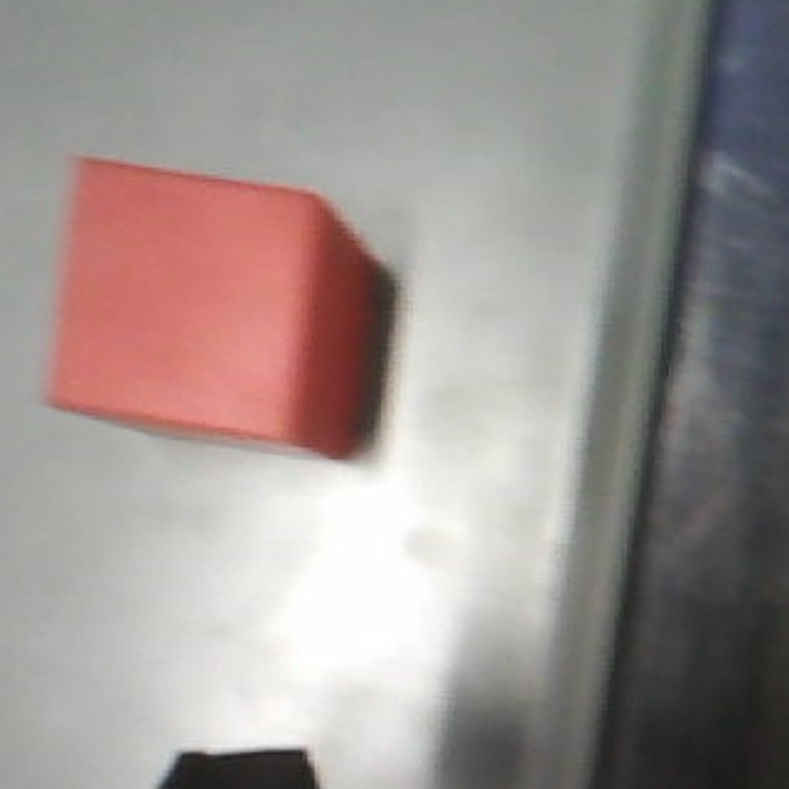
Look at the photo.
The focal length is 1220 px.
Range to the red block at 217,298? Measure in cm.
Looks like 16.6 cm.
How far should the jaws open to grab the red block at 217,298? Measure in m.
roughly 0.048 m
